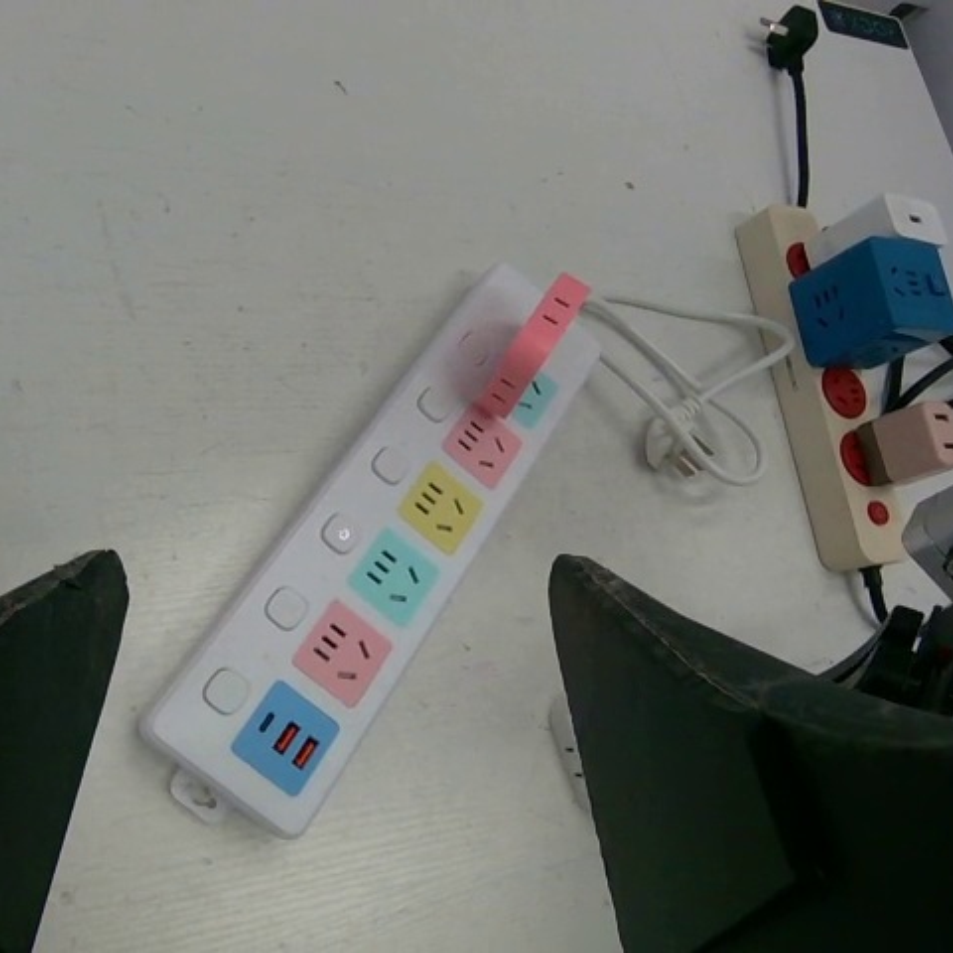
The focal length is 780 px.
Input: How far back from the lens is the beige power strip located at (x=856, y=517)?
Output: About 18.5 inches
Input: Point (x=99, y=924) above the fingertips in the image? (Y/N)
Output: N
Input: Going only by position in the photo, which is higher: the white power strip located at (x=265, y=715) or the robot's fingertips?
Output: The robot's fingertips
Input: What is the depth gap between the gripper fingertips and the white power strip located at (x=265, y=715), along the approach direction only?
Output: About 1.7 inches
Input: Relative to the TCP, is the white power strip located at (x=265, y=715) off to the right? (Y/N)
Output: N
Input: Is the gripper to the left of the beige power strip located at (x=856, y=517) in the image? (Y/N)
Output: Y
